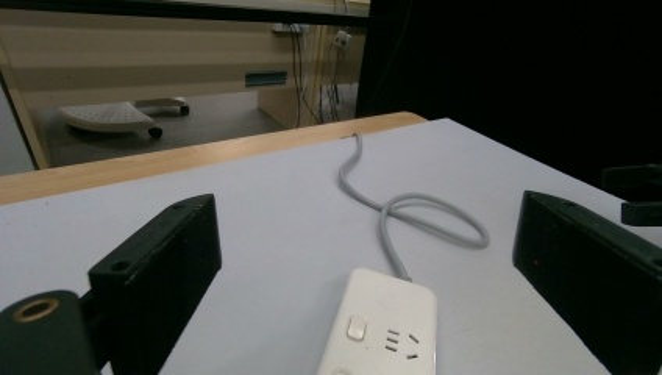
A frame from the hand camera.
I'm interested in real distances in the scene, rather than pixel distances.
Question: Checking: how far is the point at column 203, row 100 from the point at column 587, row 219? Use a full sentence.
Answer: The 3D distance between the point at column 203, row 100 and the point at column 587, row 219 comes to 90.6 inches.

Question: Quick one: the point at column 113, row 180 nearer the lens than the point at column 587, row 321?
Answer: No.

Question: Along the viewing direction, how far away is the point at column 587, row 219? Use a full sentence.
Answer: From the viewpoint of this photo, the point at column 587, row 219 is 3.1 inches away.

